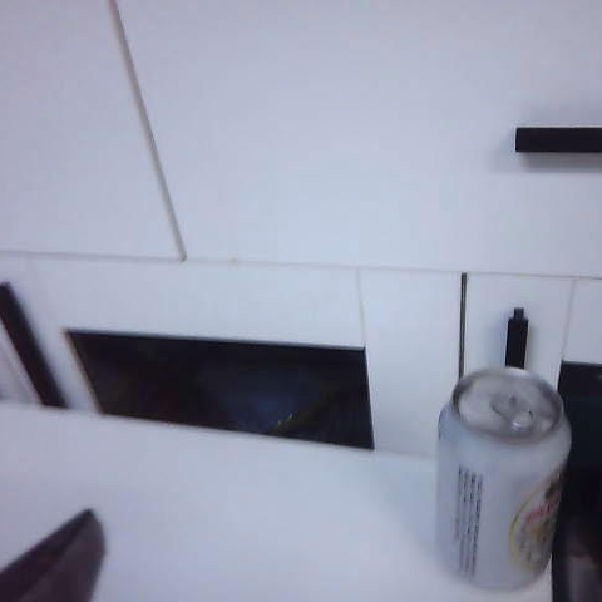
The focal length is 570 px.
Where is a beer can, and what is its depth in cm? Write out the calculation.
Location: (502, 429)
Endpoints: (438, 477), (562, 479)
Apparent span = √((562 − 438)² + (479 − 477)²) = 124 px
Real span ≈ 6.0 cm
Depth = focal length × real span / apparent span = 570 × 6.0 / 124 = 27.6 cm
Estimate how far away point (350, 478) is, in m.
0.386
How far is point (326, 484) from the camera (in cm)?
38.3
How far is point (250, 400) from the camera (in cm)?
48.1
